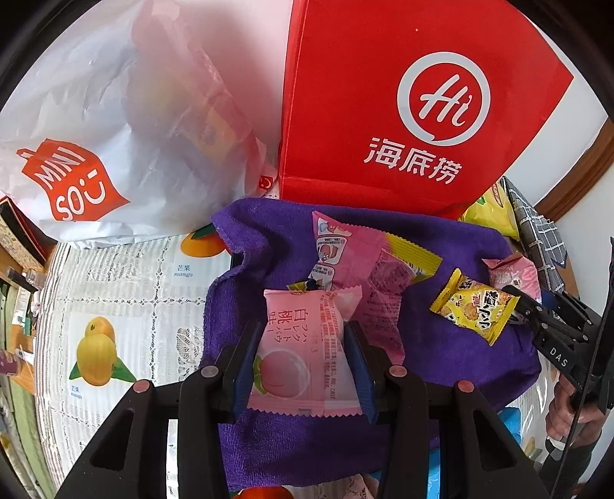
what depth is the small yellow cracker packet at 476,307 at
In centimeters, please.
Roughly 17.5 cm.
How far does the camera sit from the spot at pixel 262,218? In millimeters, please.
Roughly 186 mm.
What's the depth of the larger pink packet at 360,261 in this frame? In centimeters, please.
Roughly 14.3 cm.
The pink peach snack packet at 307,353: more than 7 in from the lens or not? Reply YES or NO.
NO.
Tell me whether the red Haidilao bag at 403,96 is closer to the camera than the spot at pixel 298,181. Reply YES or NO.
YES.
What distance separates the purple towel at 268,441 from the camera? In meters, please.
Roughly 0.118 m.
